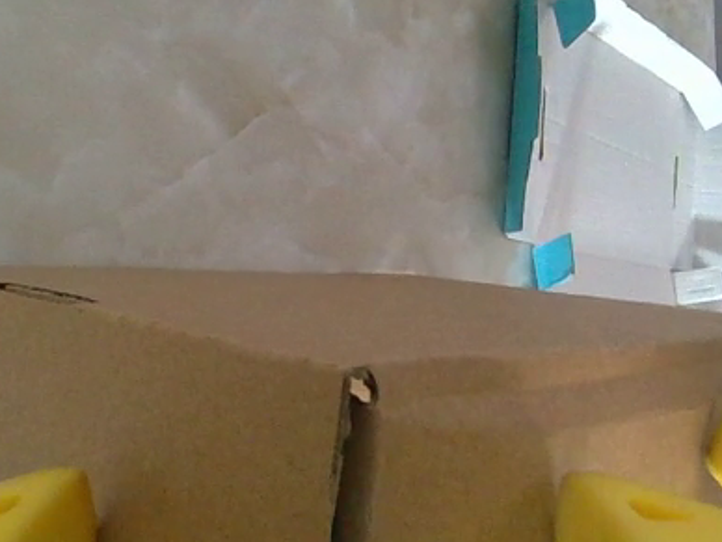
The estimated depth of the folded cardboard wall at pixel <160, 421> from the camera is 9.0 centimetres.
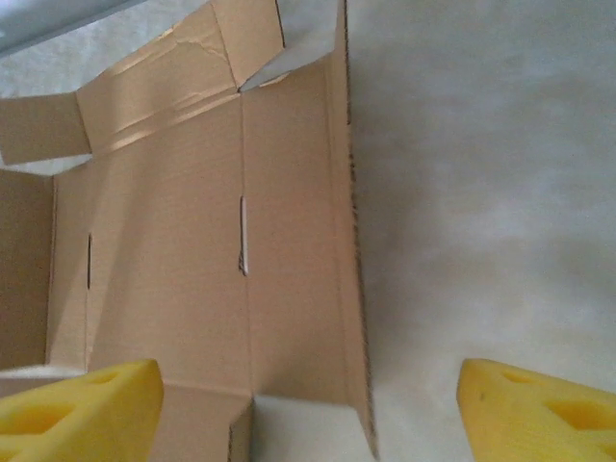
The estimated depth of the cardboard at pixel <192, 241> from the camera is 20.9 centimetres.
